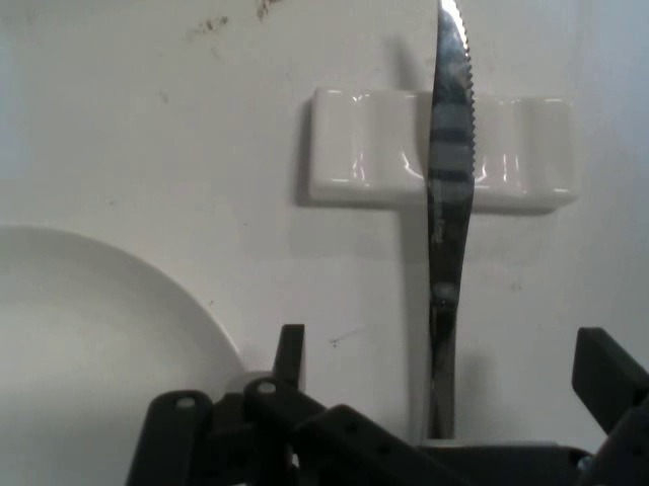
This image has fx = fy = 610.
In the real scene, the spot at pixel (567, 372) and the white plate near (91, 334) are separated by 18.1cm, point to point.
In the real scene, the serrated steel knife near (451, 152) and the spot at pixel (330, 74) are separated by 6.1cm, point to point.
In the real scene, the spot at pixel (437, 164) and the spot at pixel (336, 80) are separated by 5.7cm, point to point.
